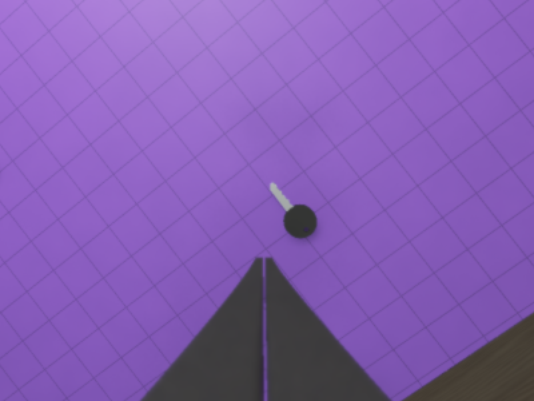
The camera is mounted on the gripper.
<question>Estimate the sideways and vertical offset of the key from the gripper's line of sight.
(1) left: 23 mm, up: 1 mm
(2) right: 23 mm, up: 1 mm</question>
<answer>2</answer>
<question>Relative to the gripper, how far over to the left or right is the surface at x=120, y=276?
(1) left: 108 mm
(2) right: 108 mm</question>
<answer>1</answer>
<question>At what distance from the camera does the key appear?
(1) 547 mm
(2) 2094 mm
(3) 1070 mm
(4) 280 mm</question>
<answer>4</answer>
<question>The surface at x=120, y=276: how far in front of the fingers, along the direction the hand points?
(1) 133 mm
(2) 89 mm</question>
<answer>1</answer>
